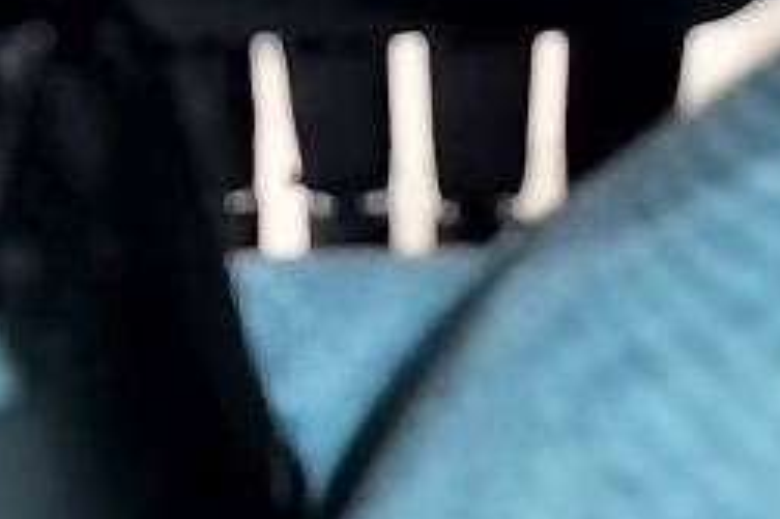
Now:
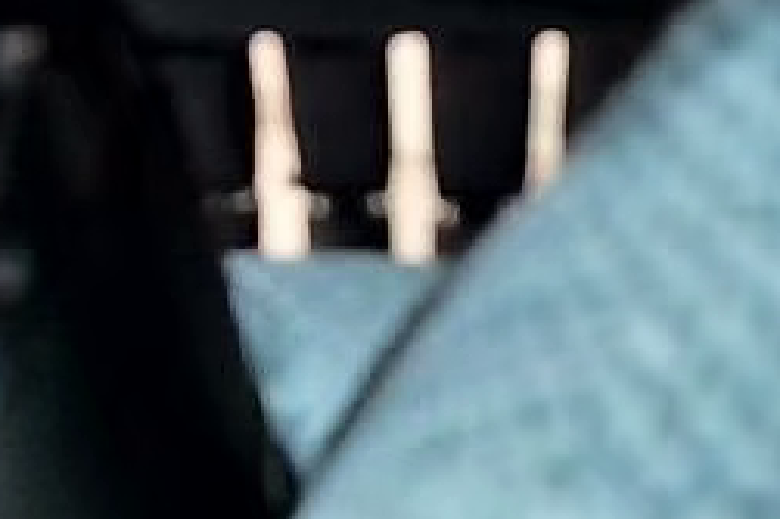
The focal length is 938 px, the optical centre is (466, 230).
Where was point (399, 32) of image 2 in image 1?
on the gripper
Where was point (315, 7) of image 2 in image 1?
on the gripper
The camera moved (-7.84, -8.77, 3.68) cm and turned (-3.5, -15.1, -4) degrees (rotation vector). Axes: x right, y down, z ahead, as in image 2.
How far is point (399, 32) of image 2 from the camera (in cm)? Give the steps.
Match in image 1: it moves with the camera, so can't triangulate
Depth ~ 8.8 cm
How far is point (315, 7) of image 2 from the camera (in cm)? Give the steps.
Match in image 1: it moves with the camera, so can't triangulate
Depth ~ 8.2 cm
